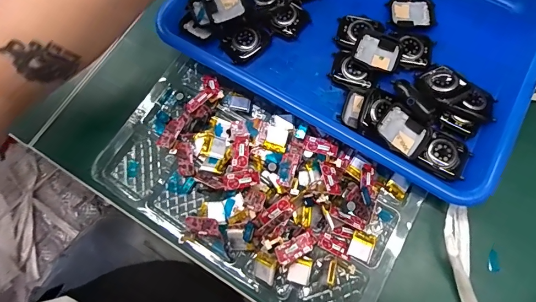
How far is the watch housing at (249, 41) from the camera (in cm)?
32.4
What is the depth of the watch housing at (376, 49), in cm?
31.3
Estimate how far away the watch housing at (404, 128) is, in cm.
28.4
